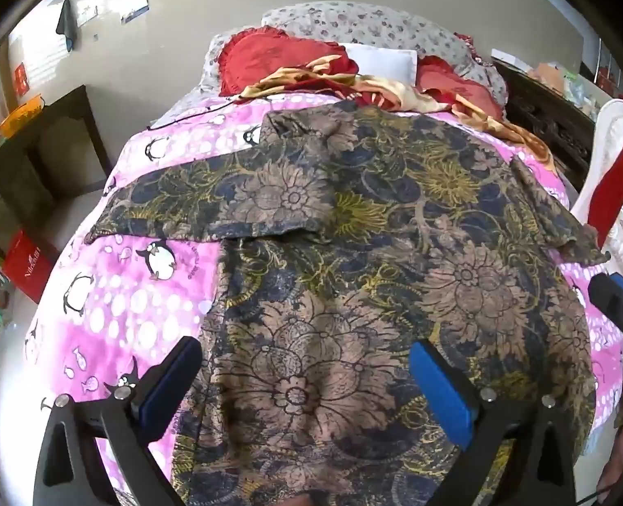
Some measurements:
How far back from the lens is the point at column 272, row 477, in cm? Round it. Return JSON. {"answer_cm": 11}
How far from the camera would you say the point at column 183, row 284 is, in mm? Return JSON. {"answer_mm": 202}
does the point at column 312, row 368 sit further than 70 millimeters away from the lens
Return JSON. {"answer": true}
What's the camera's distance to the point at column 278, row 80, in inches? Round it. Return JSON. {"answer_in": 15}
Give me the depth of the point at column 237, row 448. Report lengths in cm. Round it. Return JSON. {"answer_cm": 13}
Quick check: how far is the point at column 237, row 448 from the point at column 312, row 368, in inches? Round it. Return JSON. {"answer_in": 3}
